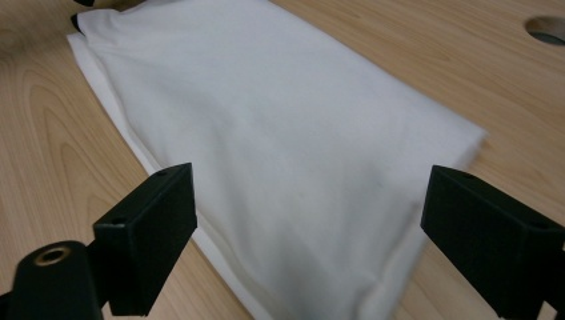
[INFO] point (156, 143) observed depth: 206 mm.
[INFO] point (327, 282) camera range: 152 mm.
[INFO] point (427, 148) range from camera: 184 mm.
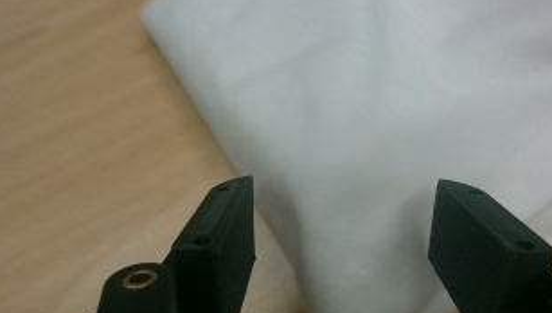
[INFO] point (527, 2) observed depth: 156 mm.
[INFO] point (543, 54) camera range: 141 mm.
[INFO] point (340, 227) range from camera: 117 mm.
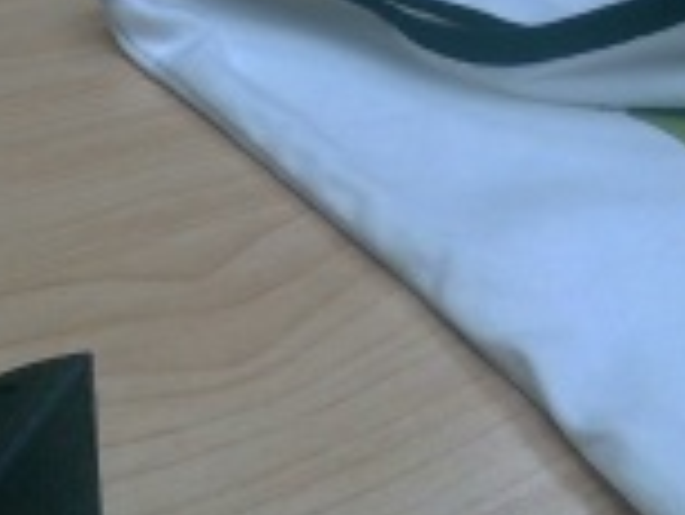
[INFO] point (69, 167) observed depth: 217 mm.
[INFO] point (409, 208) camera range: 200 mm.
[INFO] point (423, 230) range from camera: 194 mm.
